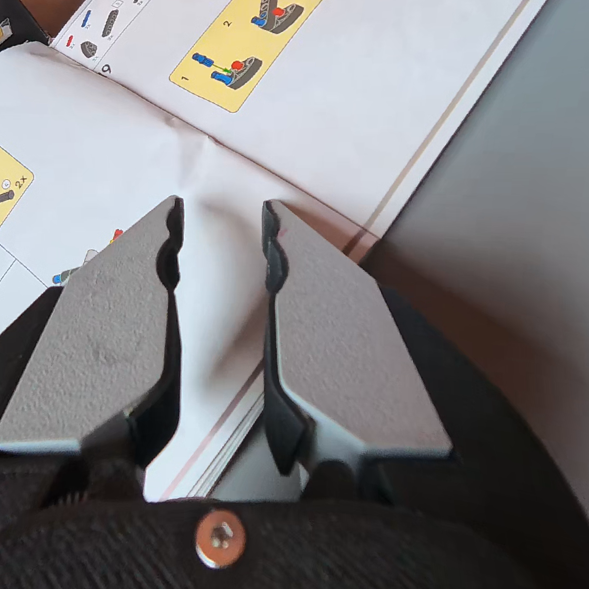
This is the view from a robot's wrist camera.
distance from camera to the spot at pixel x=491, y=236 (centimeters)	15.7
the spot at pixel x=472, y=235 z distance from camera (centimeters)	15.8
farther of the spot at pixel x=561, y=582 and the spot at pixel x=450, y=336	spot at pixel x=450, y=336
